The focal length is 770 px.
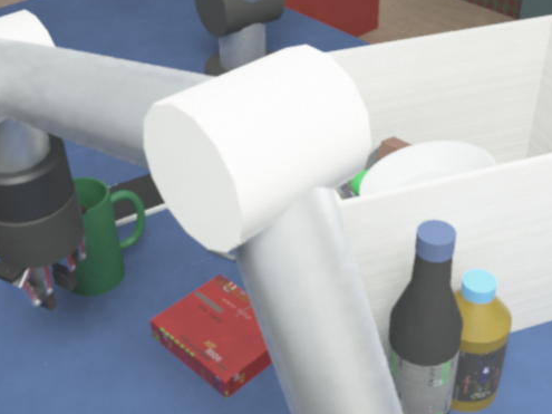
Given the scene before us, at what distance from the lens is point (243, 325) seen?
30.86 inches

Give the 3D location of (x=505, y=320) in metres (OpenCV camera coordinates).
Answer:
(0.203, 0.101, 0.671)

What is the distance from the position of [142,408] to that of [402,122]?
1.448ft

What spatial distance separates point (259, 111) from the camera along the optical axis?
1.005 feet

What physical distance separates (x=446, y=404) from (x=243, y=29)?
685 millimetres

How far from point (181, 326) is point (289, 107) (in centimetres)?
51.1

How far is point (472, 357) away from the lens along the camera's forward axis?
67.3 cm

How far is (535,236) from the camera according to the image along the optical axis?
71.8 cm

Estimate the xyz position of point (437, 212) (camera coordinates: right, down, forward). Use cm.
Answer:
(14.0, 0.5, 65.8)

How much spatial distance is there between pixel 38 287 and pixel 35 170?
0.457ft

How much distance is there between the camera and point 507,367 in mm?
759

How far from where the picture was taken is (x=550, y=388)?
2.416 ft

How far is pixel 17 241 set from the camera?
0.610 metres

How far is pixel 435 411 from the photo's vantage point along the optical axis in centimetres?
65.5

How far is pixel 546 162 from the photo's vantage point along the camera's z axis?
0.664m

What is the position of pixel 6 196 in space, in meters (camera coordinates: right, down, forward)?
(-0.199, -0.008, 0.579)

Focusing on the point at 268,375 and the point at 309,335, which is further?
the point at 268,375

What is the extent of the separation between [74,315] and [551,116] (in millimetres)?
614

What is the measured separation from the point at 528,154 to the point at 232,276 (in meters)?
0.435
